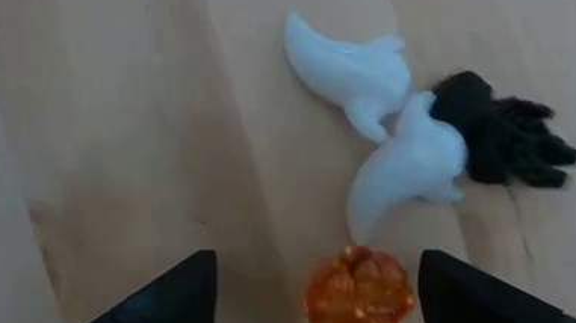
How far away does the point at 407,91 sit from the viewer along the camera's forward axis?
103mm

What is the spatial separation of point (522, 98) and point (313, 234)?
57 mm

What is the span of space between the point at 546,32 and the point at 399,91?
42 mm

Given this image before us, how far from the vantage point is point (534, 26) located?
0.376ft

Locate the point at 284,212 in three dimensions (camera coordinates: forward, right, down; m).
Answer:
(0.108, -0.001, 0.011)

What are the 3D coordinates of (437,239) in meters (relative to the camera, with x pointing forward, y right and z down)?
(0.111, 0.034, 0.018)

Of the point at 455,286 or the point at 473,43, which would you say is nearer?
the point at 455,286

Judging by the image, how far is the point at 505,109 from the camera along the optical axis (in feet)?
0.355

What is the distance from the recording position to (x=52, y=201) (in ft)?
0.341

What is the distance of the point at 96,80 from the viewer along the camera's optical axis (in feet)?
0.347

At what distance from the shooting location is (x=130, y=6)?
4.21 inches

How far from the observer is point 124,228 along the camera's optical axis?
0.345 ft

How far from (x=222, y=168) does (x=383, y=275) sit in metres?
0.041

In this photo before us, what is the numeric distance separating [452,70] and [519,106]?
0.016 meters

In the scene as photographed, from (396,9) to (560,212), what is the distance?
0.195 feet

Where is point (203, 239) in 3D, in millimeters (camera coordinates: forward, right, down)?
(106, -18, 17)

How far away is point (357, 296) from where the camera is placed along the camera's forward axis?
0.100 m

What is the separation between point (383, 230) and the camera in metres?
0.109
